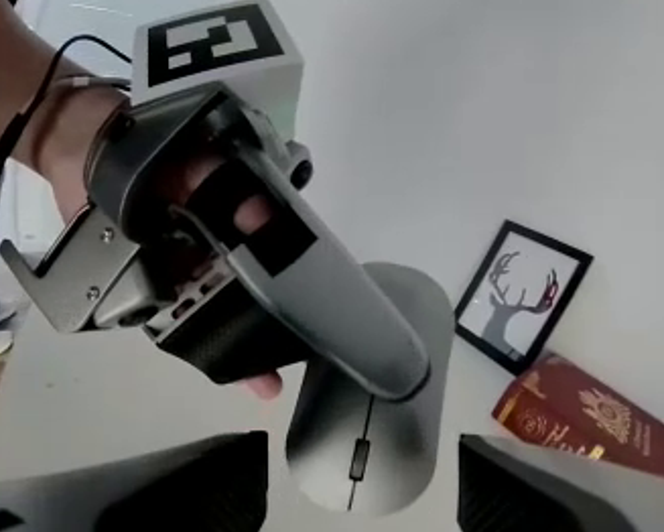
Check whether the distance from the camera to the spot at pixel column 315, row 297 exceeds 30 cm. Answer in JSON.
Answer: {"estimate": false}
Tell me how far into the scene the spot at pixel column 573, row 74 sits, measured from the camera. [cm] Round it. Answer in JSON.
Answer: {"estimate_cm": 35}
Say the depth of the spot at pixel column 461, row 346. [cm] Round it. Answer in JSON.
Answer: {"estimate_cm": 44}
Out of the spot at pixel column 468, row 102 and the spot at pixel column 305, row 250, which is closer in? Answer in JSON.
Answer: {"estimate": "spot at pixel column 305, row 250"}
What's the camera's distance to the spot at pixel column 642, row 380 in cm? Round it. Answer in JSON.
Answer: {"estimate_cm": 27}
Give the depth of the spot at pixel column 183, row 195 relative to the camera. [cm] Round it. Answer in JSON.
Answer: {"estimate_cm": 11}
